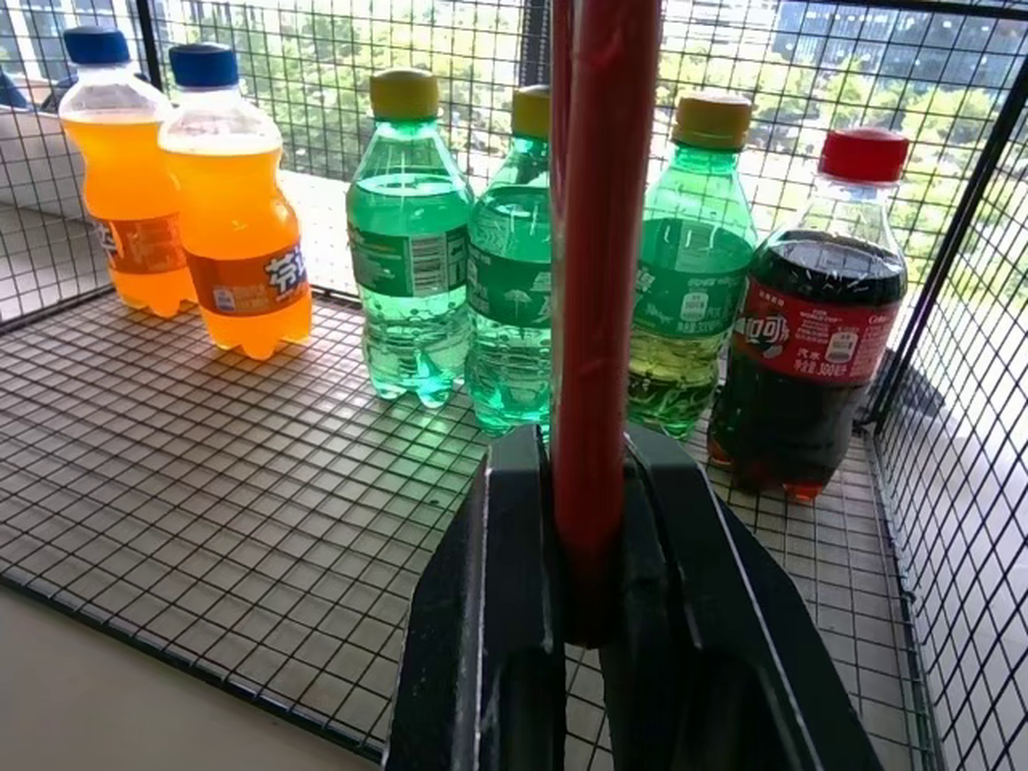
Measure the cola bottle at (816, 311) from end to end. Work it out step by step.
Physical span ~ 15.8 cm
Edge pixels: (757, 489), (877, 129)
Span in pixels = sqrt((877 - 757)**2 + (489 - 129)**2) = 379 px
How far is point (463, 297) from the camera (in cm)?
31.7
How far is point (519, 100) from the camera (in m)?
0.258
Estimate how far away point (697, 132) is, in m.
0.261
